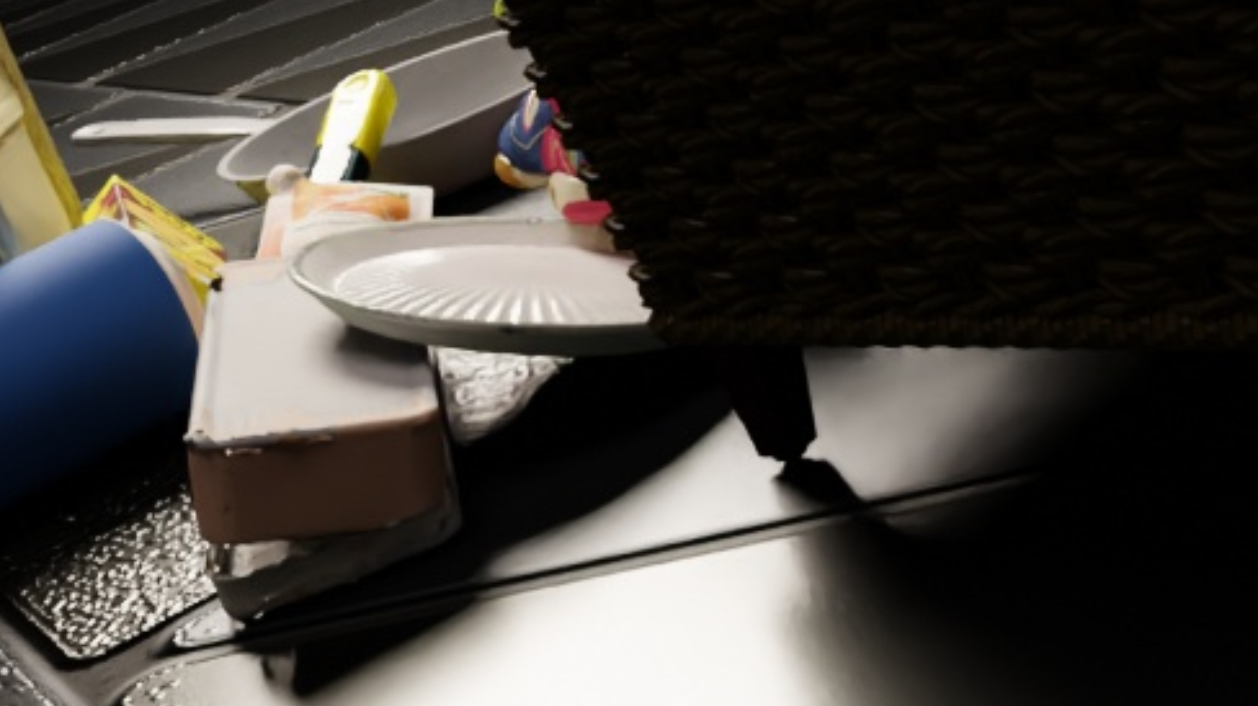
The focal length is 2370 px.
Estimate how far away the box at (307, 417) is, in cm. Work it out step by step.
Endpoints: (257, 258), (257, 617)
Actual size ≈ 11.5 cm
Size in pixels = 617 - 258 = 359 px
Distance from the camera = focal length · actual size / size in pixels = 2370 · 11.5 / 359 = 75.9 cm
